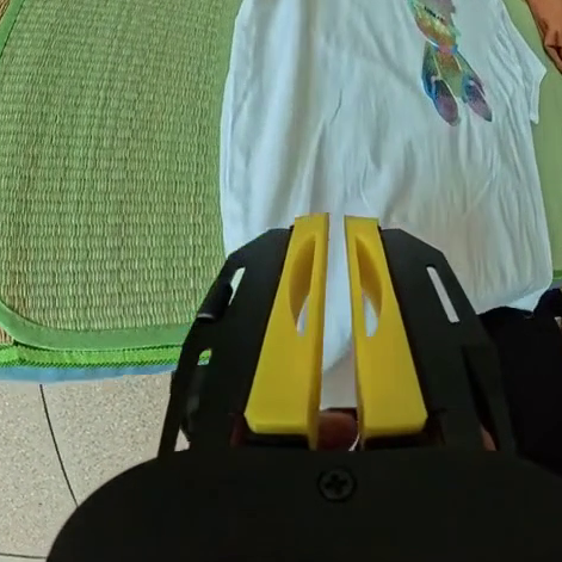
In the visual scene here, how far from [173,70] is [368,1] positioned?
263 mm

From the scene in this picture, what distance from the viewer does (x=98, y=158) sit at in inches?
8.65

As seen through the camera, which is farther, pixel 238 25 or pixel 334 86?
pixel 334 86

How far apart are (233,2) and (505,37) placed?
565 millimetres

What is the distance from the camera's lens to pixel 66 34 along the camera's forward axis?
19.1 centimetres

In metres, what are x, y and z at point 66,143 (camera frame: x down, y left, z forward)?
(-0.092, 0.161, 0.208)

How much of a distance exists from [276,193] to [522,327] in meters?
0.485

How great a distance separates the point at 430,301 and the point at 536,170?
0.607 meters

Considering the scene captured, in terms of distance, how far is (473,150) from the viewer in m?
0.386

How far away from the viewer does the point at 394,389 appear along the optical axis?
0.068 metres

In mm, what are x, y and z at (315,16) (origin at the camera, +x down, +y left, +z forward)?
(-272, -26, 278)

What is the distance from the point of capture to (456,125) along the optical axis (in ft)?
1.215

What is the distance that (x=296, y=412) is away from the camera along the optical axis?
0.068 metres

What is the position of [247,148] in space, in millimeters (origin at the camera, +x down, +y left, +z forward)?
(-108, 30, 264)

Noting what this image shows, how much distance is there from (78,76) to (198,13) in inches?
4.73

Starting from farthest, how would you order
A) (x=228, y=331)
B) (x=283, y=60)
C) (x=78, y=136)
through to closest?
1. (x=283, y=60)
2. (x=78, y=136)
3. (x=228, y=331)

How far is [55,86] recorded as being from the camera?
7.76 inches

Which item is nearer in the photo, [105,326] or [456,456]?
[456,456]

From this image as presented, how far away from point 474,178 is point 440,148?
7.6 cm

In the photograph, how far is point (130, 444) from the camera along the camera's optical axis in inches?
31.10

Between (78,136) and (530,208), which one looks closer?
(78,136)

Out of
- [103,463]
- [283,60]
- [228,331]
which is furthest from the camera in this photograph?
[103,463]

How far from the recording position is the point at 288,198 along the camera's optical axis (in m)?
0.278
